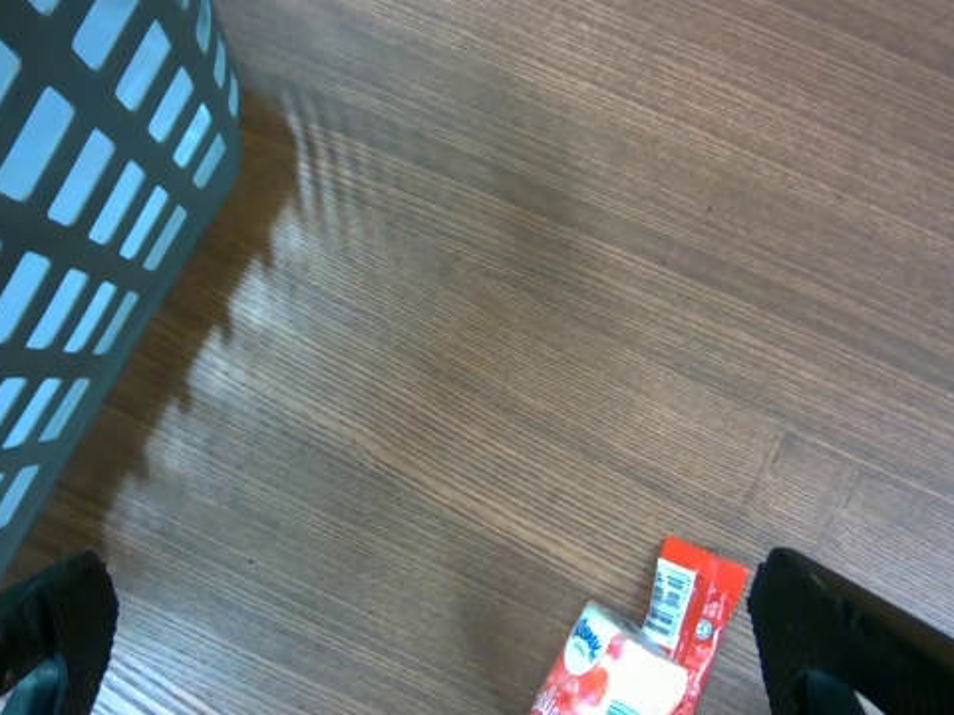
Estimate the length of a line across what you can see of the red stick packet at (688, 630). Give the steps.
Actual span ≈ 3.1 cm
Edge pixels: (648, 615), (718, 642)
Apparent span = √((718 - 648)² + (642 - 615)²) = 75 px
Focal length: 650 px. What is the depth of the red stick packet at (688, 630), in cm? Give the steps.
Distance = focal length · actual span / apparent span = 650 · 3.1 / 75 = 26.9 cm
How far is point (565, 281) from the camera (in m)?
0.290
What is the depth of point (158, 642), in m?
0.276
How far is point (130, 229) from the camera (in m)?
0.211
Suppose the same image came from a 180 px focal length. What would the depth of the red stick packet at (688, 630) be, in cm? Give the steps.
Distance = focal length · actual span / apparent span = 180 · 3.1 / 75 = 7.4 cm
